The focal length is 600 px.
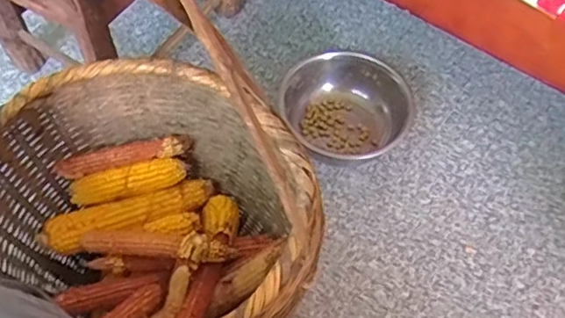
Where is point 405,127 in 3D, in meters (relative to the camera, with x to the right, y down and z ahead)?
(0.216, -0.055, 1.048)

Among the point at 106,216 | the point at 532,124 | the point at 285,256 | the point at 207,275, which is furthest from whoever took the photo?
the point at 532,124

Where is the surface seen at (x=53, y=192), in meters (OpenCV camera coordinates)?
(-0.319, 0.047, 0.835)

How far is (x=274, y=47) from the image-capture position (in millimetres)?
1167

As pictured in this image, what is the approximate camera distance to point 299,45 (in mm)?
1174

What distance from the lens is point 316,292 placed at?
907 mm

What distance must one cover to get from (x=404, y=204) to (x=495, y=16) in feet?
1.077

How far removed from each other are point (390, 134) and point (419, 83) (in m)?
0.177

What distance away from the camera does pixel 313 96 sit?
109.0cm

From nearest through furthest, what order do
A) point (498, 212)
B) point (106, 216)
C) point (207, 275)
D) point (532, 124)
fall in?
point (207, 275) → point (106, 216) → point (498, 212) → point (532, 124)

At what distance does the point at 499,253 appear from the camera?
3.138ft

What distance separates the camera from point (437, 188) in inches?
40.07

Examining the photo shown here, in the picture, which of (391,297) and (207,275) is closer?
(207,275)

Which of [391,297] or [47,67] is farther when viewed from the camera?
[47,67]

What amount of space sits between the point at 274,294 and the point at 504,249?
1.716ft

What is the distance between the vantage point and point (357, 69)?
3.496ft

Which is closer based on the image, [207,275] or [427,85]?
[207,275]

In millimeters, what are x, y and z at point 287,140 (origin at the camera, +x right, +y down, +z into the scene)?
(5, -20, 681)

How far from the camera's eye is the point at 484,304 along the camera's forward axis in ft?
2.975

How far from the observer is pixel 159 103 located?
83.1 cm

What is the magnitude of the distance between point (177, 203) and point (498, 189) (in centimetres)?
54.3

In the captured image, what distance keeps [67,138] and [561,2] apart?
70.7 centimetres

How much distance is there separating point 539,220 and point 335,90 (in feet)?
1.339
